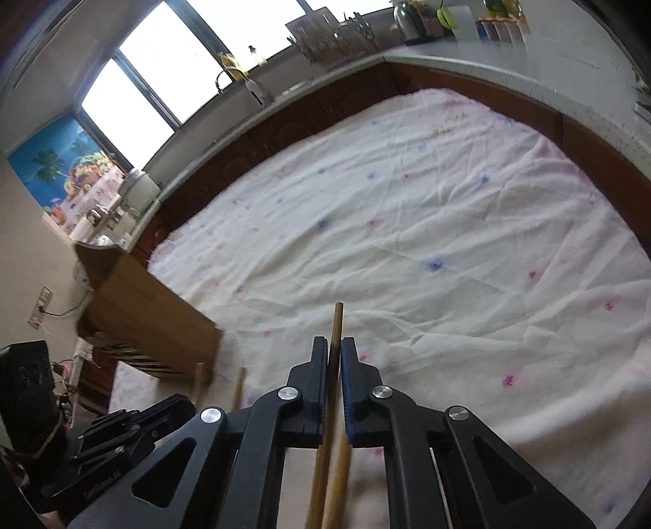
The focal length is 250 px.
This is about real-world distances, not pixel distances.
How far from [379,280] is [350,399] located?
12.1 centimetres

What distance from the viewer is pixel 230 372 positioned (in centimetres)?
20.2

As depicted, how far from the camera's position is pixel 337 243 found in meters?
0.228

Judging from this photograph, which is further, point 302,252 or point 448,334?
point 302,252

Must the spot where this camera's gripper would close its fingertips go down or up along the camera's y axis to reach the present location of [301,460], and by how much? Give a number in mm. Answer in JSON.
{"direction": "down", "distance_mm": 81}

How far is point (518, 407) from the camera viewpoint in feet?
0.293

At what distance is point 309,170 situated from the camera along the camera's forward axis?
350mm

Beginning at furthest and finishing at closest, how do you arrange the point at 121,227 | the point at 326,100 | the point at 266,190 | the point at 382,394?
the point at 121,227 → the point at 326,100 → the point at 266,190 → the point at 382,394

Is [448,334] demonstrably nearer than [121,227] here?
Yes

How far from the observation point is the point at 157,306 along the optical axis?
0.584 ft

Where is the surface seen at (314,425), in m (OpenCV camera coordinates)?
(-0.005, 0.042, 0.063)

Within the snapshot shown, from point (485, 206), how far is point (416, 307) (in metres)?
0.103

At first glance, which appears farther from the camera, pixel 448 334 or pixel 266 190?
pixel 266 190

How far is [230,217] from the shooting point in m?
0.399

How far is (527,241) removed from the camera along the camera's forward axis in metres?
0.134

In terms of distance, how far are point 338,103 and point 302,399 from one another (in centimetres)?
116.1

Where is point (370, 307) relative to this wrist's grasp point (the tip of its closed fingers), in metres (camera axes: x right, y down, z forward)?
(0.027, -0.017, 0.044)

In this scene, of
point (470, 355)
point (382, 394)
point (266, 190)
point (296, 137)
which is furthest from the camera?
point (296, 137)

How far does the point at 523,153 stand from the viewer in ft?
0.559

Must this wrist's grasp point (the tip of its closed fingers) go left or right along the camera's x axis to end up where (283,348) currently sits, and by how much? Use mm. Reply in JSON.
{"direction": "left", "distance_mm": 38}

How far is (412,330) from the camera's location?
0.485 feet

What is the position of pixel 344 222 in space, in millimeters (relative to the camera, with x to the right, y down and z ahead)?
(14, -55, 240)

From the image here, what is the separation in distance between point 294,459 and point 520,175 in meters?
0.286

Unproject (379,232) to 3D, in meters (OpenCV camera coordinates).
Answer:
(0.042, -0.040, 0.209)

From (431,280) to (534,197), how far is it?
0.119 metres

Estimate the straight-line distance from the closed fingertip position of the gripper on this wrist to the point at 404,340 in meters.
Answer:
0.048

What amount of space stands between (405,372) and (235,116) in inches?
71.79
